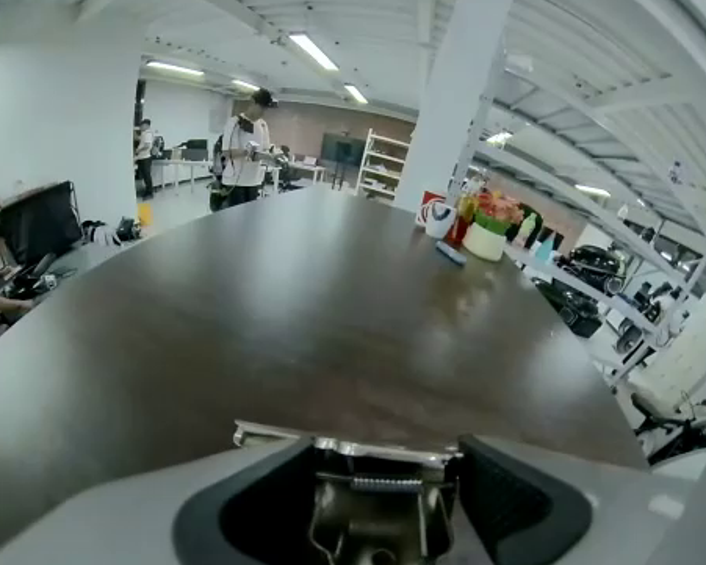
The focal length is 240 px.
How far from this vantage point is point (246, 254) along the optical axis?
13.45 inches

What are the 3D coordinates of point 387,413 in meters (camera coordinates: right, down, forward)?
(0.025, 0.100, 0.161)

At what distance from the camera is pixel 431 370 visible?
21.1 cm

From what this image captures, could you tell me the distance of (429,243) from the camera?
593 millimetres

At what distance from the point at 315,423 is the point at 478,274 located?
46.8 centimetres

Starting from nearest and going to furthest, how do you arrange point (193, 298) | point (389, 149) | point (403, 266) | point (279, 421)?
point (279, 421)
point (193, 298)
point (403, 266)
point (389, 149)

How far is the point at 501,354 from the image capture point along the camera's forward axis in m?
0.253

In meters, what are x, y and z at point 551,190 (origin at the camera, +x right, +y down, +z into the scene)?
(1.080, -0.576, 1.052)

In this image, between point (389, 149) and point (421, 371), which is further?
point (389, 149)

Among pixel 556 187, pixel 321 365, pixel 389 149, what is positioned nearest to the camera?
pixel 321 365

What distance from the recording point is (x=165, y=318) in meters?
0.200

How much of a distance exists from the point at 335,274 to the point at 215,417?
0.785ft

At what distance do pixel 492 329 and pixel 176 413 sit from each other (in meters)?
0.367

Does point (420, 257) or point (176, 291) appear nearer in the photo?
point (176, 291)

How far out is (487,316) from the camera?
329 millimetres

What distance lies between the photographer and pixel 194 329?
198 mm

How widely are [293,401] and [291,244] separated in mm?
289

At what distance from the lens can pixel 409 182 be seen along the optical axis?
0.996 m

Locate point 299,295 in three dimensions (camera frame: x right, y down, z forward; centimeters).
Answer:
(-6.2, 1.4, 27.7)

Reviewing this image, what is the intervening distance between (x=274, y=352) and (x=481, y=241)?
607 millimetres

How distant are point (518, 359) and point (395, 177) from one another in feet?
18.759

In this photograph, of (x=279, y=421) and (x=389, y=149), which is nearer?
(x=279, y=421)

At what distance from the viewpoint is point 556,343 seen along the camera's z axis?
11.99 inches
